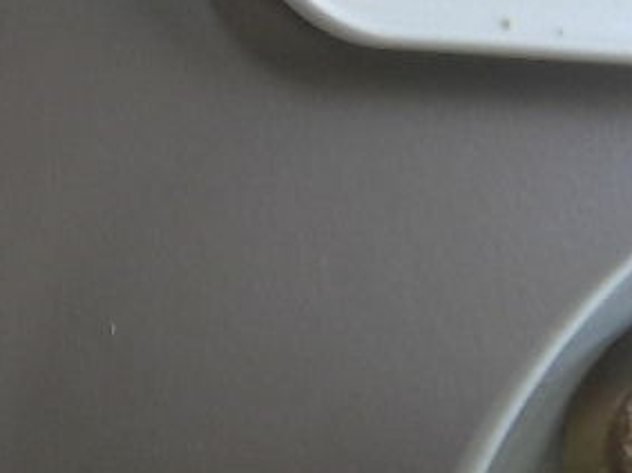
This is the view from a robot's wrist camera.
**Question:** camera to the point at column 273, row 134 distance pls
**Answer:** 22.9 cm

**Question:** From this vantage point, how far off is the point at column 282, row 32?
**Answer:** 23.3 cm

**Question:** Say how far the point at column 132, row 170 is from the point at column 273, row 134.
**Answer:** 3.3 cm

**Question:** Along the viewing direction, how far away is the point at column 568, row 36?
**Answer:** 25.8 cm

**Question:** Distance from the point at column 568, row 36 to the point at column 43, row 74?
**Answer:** 12.7 cm

